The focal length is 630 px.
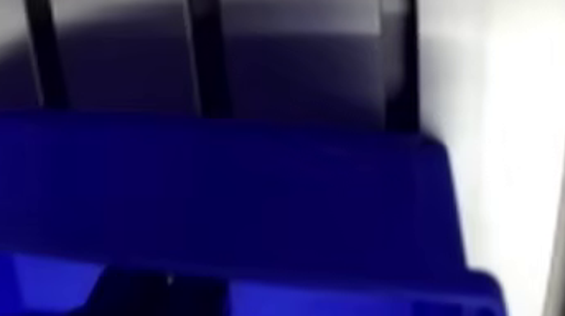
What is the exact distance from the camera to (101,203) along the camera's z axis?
121 millimetres

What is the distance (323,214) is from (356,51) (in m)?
0.056

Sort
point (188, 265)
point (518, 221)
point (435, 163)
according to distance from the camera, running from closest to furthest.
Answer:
point (188, 265) < point (435, 163) < point (518, 221)

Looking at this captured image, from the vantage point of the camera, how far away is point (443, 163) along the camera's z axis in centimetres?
14.9

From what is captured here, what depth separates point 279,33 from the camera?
16.1 cm

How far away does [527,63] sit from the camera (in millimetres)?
151

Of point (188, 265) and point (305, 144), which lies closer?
point (188, 265)

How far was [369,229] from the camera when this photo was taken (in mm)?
114

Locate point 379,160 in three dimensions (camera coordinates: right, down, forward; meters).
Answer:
(0.023, 0.000, 0.146)

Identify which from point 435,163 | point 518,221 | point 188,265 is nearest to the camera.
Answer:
point 188,265

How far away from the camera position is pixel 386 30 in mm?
161

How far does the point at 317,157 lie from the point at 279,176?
1.4cm

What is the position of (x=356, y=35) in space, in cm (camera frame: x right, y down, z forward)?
(1.9, -3.1, 15.8)

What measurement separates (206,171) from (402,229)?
46 mm

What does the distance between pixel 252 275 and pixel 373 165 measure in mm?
52

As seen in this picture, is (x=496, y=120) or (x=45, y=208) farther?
(x=496, y=120)

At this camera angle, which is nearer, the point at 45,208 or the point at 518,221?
the point at 45,208

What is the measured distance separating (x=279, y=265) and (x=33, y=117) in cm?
10.4

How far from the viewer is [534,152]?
0.525 feet

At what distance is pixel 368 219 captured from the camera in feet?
0.387

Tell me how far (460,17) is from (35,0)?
0.393 feet

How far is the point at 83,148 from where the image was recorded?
5.84 inches

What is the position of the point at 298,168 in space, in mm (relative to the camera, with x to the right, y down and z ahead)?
(4, 2, 139)
